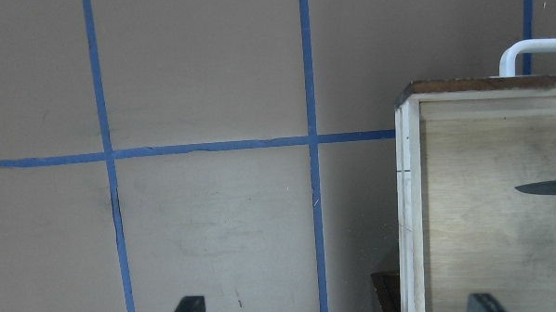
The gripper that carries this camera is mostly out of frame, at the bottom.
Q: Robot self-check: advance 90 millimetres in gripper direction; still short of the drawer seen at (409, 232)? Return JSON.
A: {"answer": true}
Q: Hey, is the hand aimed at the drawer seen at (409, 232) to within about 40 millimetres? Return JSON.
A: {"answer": false}
